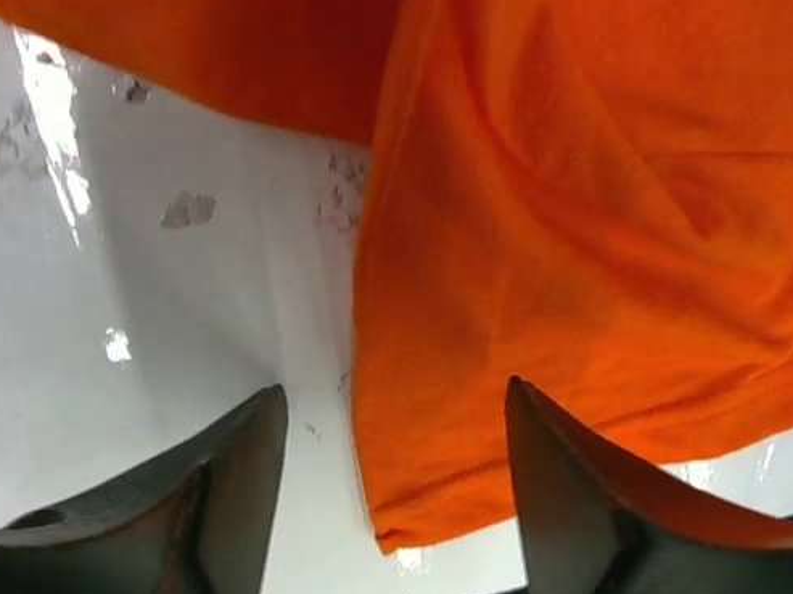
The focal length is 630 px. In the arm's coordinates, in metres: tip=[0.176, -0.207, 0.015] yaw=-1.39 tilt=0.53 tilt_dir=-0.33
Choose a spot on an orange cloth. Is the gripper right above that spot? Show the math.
Orange cloth: at (634, 210)
Spot straight below the gripper: (384, 387)
Error right in the image: about 0.058 m
Error up in the image: about 0.041 m
Image right, in the arm's axes = (cos(yaw), sin(yaw)) = (cos(-1.39), sin(-1.39)) = (0.180, -0.984)
Image up, in the arm's axes = (-sin(yaw), cos(yaw)) = (0.984, 0.180)
Move = error right * image right + error up * image up = 0.058 * (0.180, -0.984) + 0.041 * (0.984, 0.180) = (0.051, -0.050) m
Target = tip + move = (0.176, -0.207) + (0.051, -0.050) = (0.227, -0.257) m
Length of the move = sqrt(0.051^2 + (-0.050)^2) = 0.071 m
Lined up (within 0.02 m)? 0.071 >= 0.02, so no
